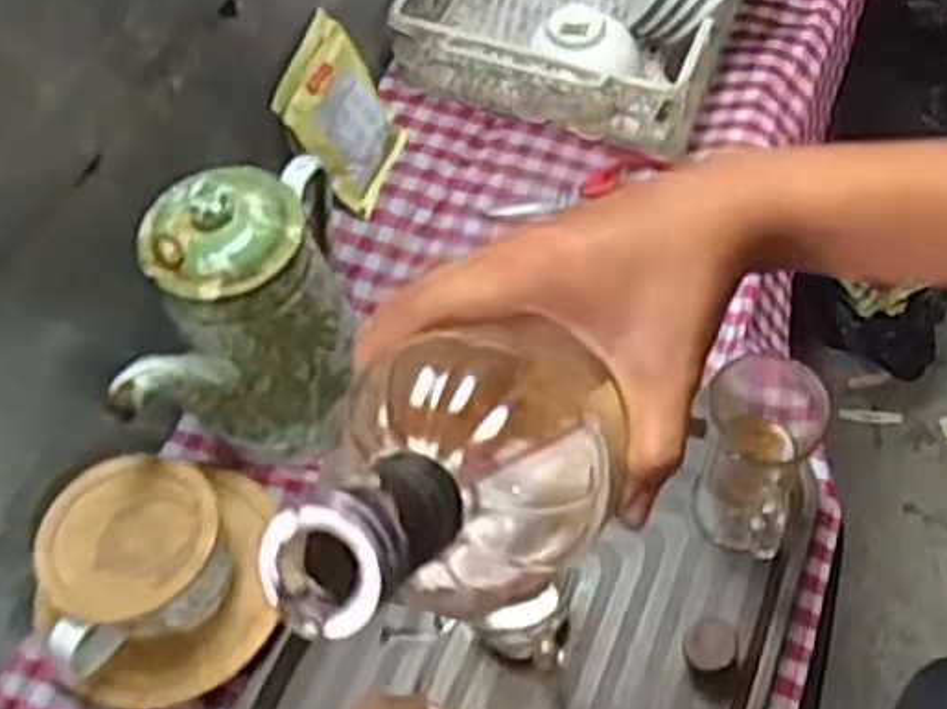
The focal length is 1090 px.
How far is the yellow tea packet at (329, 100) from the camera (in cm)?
85.1
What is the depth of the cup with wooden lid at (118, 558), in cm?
66.5
